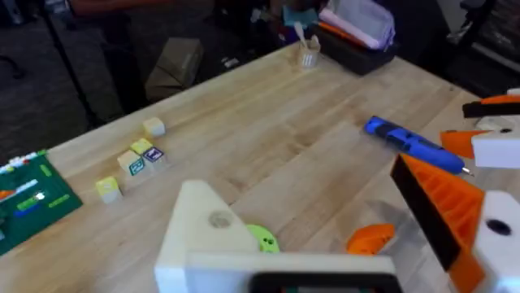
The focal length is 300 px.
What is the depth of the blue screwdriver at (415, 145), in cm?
61.9
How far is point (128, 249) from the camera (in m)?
0.452
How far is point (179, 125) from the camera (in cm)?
63.5
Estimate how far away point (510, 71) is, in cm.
141.1
